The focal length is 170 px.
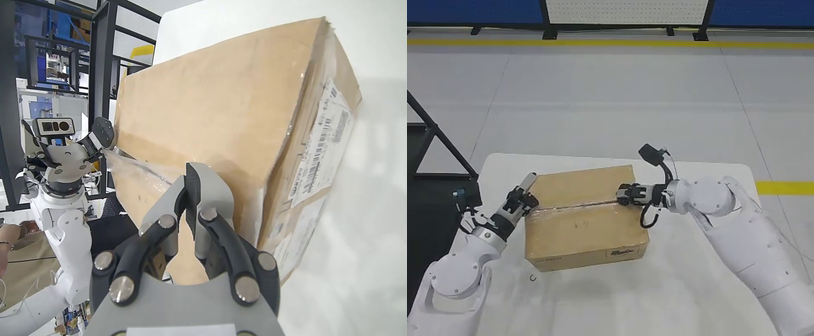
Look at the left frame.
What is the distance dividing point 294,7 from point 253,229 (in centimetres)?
30.1

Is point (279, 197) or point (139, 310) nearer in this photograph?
point (139, 310)

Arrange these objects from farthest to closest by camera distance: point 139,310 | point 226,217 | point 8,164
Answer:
point 8,164, point 226,217, point 139,310

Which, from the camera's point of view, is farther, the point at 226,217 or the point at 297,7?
the point at 297,7

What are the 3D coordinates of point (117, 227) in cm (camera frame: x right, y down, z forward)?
(-46.9, 33.1, 88.4)

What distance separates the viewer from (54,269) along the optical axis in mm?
659

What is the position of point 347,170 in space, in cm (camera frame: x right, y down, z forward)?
(16.8, 0.3, 19.9)

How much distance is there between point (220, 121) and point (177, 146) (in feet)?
0.178

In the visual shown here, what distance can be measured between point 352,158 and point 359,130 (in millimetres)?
32

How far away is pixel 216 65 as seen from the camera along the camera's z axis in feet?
0.390

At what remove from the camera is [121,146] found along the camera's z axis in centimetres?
27.3

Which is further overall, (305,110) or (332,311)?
(332,311)

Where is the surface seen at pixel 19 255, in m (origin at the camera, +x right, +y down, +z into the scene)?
(-0.800, 0.383, 0.632)

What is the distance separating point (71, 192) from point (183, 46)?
423mm

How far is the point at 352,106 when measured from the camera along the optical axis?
15.9 centimetres

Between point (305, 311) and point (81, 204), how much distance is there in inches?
17.63

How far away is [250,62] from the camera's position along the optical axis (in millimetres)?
102

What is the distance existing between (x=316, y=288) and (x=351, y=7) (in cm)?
35.6

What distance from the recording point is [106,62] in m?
0.556

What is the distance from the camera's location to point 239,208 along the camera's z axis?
108 mm

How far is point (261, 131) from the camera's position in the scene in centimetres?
9.2

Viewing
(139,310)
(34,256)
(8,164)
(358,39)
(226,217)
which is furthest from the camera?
(34,256)

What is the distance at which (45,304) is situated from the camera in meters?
0.385
